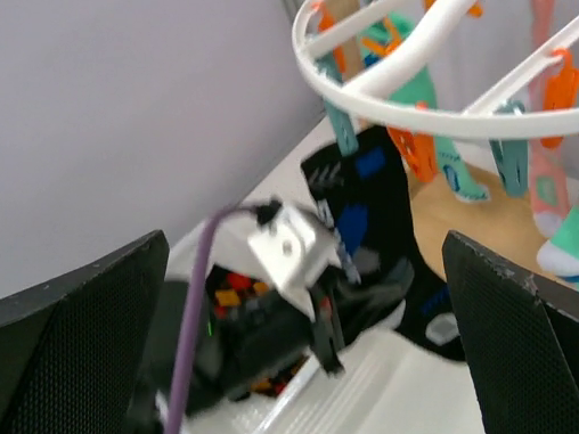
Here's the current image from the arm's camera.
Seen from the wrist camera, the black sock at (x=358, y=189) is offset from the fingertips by 39mm to the right.
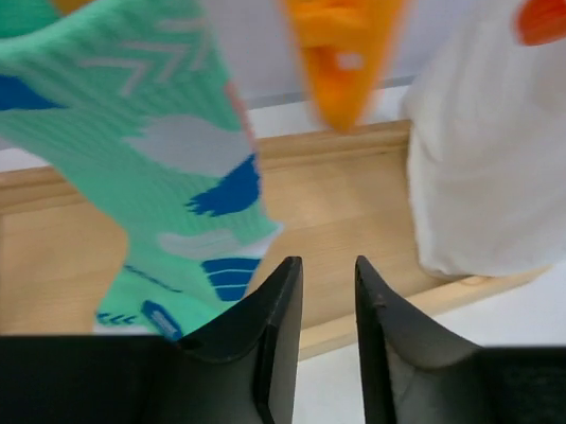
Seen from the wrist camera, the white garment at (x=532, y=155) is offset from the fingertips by 197mm to the right.
